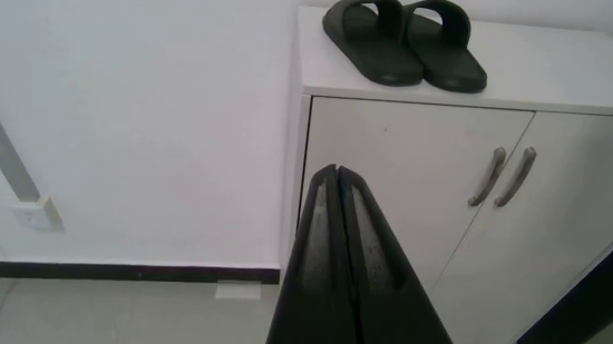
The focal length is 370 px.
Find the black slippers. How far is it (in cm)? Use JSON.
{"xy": [405, 39], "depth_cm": 37.4}
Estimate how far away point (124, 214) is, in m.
0.718
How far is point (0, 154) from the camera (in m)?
0.602
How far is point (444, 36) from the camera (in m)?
0.394
